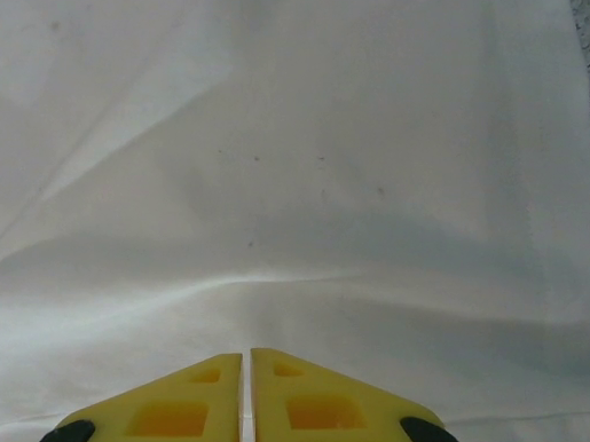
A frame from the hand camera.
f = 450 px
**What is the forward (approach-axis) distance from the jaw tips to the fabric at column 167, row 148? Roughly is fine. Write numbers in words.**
eleven centimetres

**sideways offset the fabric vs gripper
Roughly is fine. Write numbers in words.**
left three centimetres

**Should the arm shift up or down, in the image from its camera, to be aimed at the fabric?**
up

